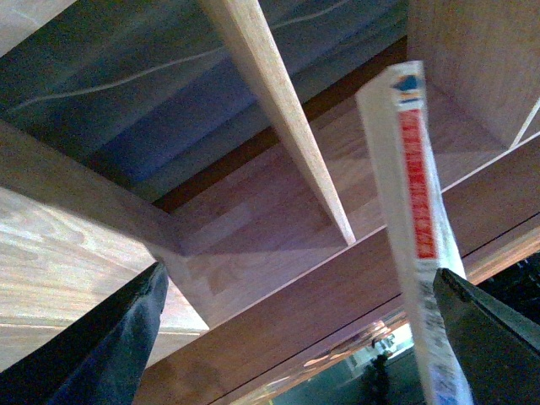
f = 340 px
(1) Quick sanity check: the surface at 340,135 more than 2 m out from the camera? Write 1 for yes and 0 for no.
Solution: 0
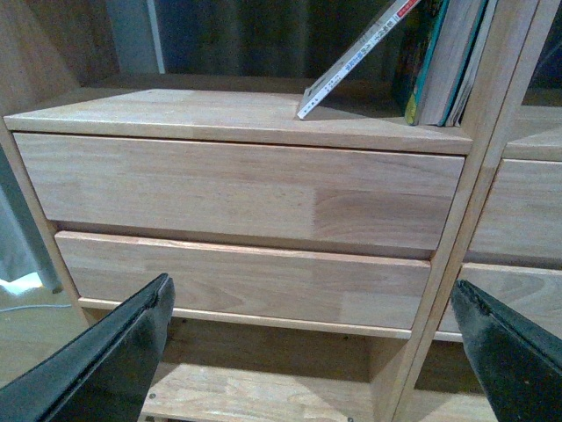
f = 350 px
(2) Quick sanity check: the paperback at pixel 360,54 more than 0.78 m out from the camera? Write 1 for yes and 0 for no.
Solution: 0
